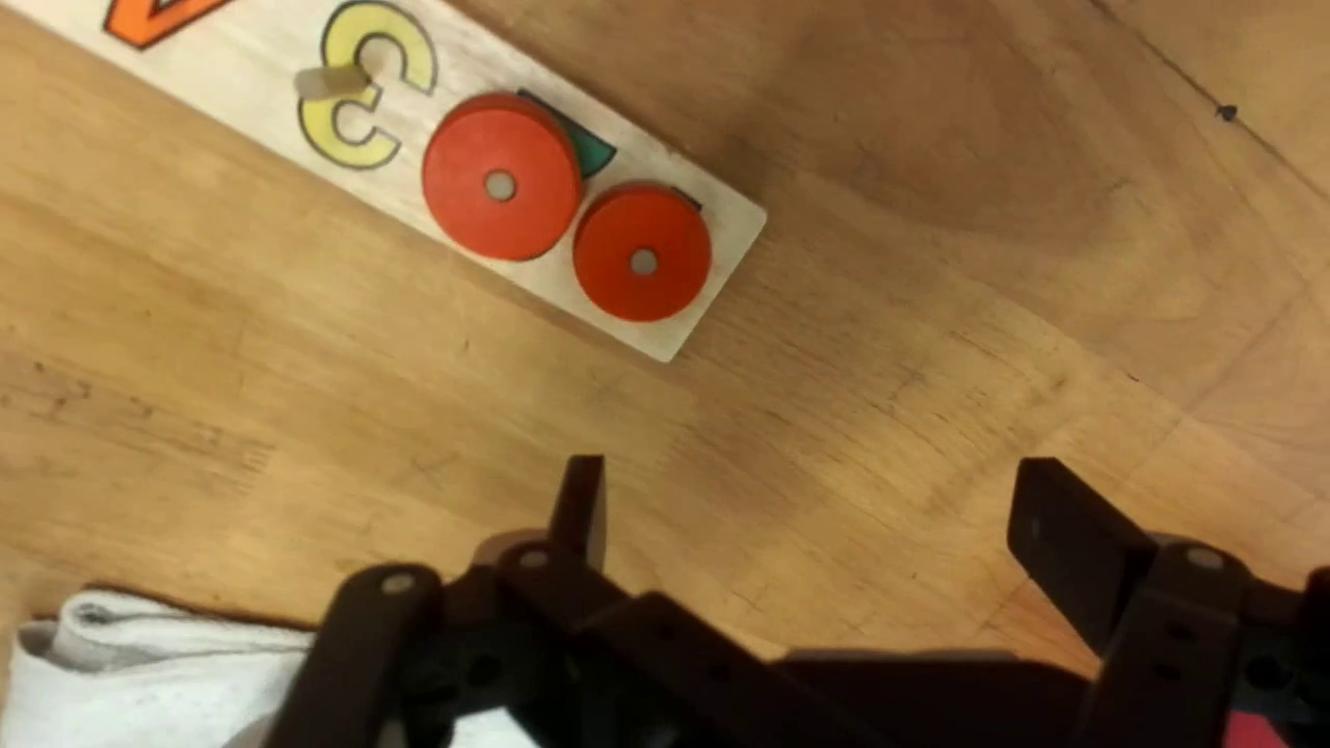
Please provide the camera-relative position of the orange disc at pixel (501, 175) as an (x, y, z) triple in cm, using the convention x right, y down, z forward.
(-3.9, -4.8, 17.9)
